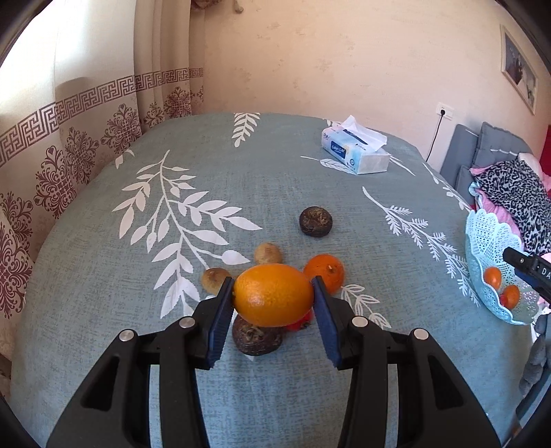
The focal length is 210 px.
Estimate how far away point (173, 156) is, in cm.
35.4
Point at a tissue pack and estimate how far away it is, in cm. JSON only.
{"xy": [354, 145], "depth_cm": 35.1}
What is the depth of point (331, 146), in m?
0.400
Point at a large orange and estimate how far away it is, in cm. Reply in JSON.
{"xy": [270, 294], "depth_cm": 9.9}
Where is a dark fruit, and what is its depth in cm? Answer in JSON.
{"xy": [316, 221], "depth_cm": 23.7}
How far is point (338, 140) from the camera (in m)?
0.375
